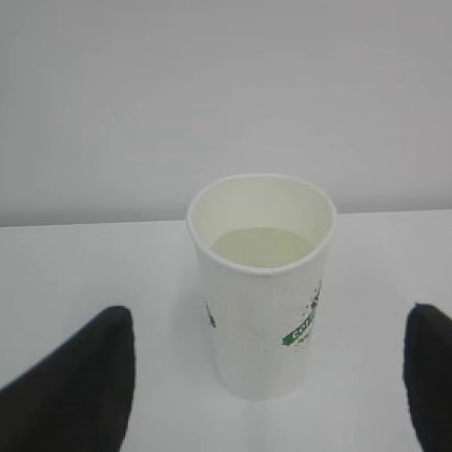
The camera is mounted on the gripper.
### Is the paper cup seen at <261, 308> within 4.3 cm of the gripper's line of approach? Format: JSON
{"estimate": false}

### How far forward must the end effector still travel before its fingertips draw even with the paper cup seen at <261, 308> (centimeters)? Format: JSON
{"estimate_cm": 11.5}

